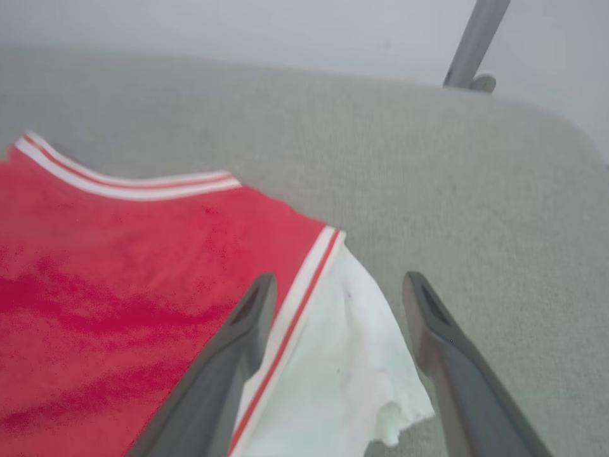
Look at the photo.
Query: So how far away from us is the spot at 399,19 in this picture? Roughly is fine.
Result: 41 centimeters.
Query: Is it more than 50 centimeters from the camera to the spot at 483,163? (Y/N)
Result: N.
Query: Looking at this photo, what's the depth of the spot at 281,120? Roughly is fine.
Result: 28 centimeters.
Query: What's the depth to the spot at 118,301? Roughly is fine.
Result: 18 centimeters.
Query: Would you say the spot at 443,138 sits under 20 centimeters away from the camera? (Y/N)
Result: N.
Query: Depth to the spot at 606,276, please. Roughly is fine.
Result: 21 centimeters.
